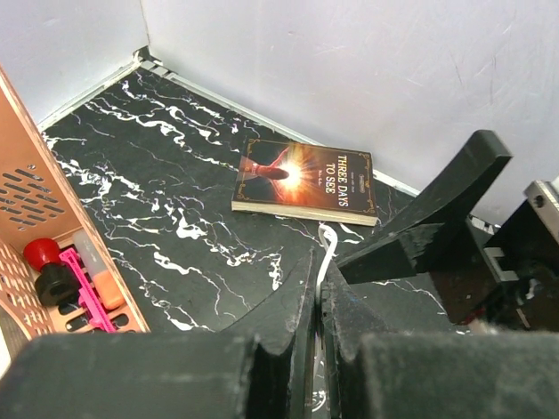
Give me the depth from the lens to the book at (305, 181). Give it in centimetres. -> 58.4cm
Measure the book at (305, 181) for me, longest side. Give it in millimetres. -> 205mm
